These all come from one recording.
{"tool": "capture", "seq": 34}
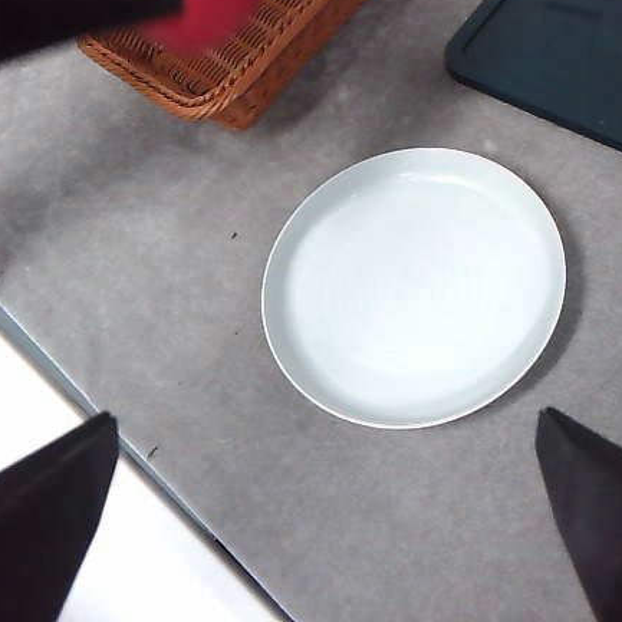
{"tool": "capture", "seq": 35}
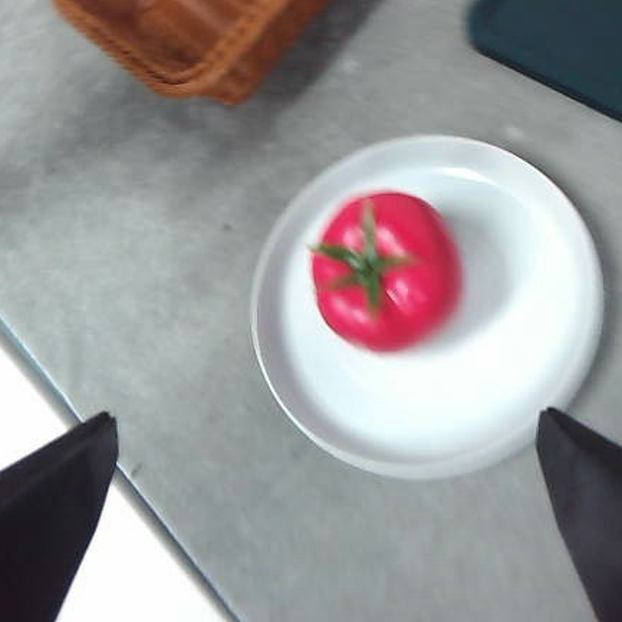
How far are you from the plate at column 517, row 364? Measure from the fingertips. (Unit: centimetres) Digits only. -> 22.4
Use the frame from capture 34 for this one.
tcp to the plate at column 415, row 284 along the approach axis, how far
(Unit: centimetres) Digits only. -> 26.9
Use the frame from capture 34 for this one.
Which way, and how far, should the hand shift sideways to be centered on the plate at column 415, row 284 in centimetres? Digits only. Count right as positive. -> 5.5
